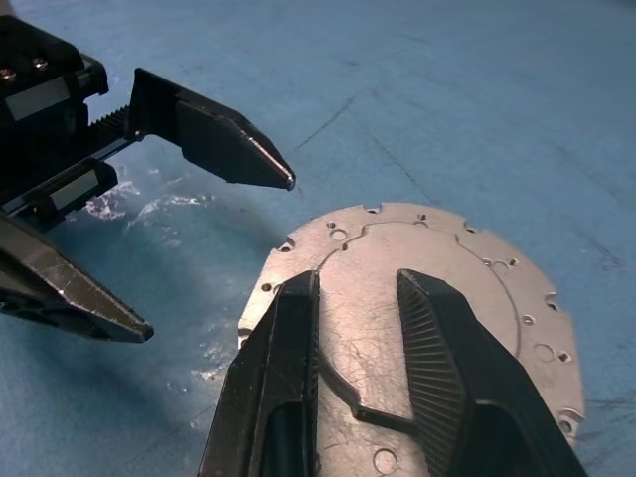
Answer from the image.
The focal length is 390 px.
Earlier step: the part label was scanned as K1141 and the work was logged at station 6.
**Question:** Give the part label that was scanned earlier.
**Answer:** K1141

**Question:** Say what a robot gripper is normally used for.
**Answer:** It is normally used for grasping, holding and moving objects.

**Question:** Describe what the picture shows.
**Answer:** A round, silvery metal plate with holes and notches around its rim lies on a scuffed blue surface, with black gripper fingers in the foreground and another black two-jawed gripper on the left.

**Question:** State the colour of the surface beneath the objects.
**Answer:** The surface is blue.

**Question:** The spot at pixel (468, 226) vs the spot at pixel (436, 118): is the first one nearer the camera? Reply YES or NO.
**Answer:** YES

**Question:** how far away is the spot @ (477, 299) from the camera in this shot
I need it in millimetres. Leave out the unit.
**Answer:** 107

